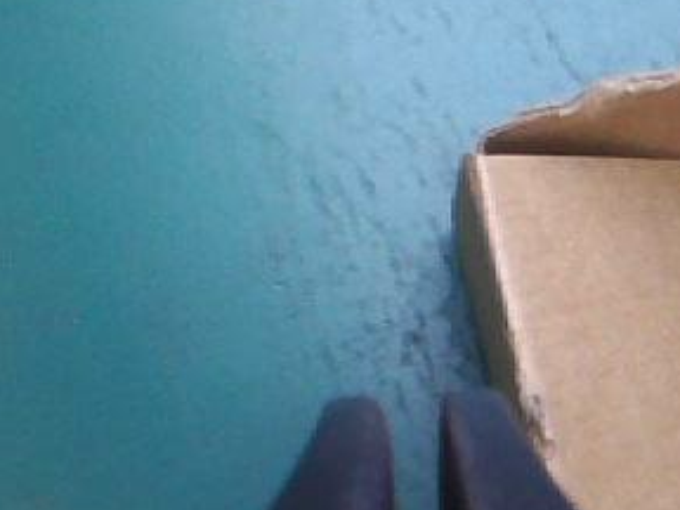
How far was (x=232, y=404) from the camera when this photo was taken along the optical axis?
0.37 meters

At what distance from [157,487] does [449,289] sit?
0.11m

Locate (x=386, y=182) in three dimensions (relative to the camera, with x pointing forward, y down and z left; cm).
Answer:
(37.2, -2.3, -1.5)

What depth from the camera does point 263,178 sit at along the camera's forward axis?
1.232 feet

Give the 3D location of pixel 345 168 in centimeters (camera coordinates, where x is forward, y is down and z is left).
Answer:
(37.4, -2.8, -0.2)

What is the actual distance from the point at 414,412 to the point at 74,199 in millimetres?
128

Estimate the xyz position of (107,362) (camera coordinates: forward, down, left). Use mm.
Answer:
(372, 33, 72)

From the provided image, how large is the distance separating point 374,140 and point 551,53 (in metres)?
0.07

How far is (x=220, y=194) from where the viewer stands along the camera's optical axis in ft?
1.23

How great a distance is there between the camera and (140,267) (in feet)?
1.23

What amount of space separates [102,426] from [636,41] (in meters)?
0.21

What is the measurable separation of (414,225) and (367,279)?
0.075 ft

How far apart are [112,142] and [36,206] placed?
1.22 inches

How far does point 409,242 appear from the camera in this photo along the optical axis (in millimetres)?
370

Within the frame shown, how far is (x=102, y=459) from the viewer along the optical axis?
0.37 m

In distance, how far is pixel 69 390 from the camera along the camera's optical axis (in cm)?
37.2

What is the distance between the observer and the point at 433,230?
0.37 m

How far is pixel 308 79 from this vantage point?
0.38 metres
